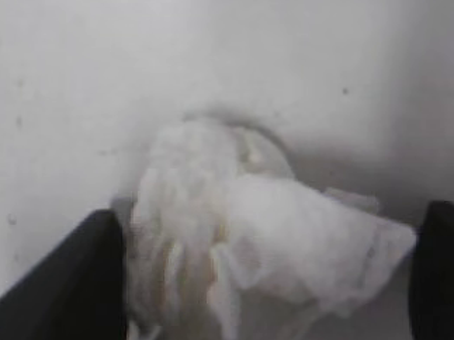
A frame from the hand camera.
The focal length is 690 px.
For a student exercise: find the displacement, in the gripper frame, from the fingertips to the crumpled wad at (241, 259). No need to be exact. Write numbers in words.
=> zero centimetres left, one centimetre up, one centimetre back
